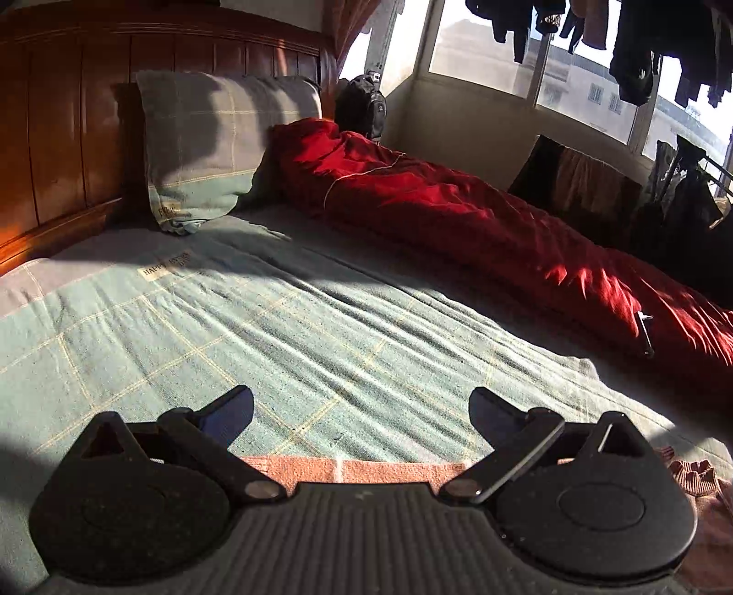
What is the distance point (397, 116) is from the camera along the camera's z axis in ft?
6.849

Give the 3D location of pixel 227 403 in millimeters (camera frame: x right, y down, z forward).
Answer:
(-50, 35, 115)

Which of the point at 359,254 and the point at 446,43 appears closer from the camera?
the point at 359,254

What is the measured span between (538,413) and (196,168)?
2.527 feet

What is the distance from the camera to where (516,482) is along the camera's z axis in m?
0.060

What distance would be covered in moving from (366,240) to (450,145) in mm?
1744

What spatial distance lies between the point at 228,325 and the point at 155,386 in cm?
14.3

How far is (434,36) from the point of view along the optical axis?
1809mm

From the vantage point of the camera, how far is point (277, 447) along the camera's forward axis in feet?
0.997

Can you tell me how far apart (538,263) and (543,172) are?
1.106 m

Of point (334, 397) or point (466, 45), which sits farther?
point (466, 45)

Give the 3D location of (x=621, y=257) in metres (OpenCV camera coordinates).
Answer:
(0.788, -0.158, 0.814)

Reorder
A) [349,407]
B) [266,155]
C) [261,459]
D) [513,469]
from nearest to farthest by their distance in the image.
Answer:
[513,469] → [261,459] → [349,407] → [266,155]

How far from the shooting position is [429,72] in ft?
6.424

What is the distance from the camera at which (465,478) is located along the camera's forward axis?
0.209ft

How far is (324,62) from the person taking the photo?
106.5cm

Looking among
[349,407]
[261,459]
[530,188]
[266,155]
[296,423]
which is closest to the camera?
[261,459]

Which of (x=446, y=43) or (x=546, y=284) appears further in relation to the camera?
(x=446, y=43)

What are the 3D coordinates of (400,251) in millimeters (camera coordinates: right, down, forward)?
(81, -128, 743)

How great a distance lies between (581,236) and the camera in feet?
2.742

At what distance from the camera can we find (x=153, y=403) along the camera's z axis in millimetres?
301

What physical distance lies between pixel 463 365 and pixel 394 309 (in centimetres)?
14.6

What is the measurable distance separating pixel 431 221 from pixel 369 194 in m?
0.158
